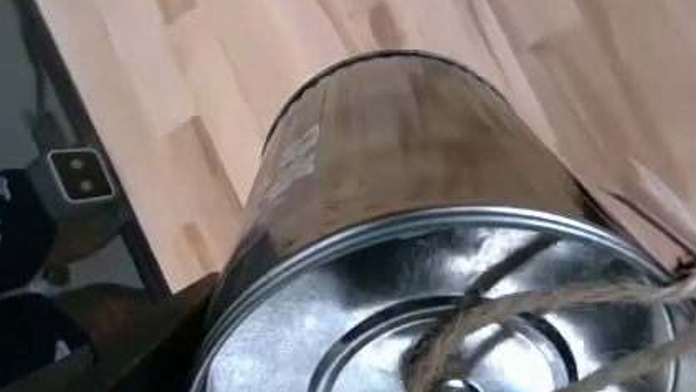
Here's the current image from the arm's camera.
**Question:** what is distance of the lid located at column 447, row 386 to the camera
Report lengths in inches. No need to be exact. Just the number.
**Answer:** 3

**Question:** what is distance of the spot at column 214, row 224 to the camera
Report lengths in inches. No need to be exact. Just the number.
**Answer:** 17

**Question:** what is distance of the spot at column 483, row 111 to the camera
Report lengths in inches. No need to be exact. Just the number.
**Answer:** 4

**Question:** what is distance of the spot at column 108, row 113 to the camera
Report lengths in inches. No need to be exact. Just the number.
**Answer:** 18

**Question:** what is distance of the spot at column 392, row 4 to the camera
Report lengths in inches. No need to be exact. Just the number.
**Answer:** 14

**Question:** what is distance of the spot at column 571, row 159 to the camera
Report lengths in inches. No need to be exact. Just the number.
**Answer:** 13

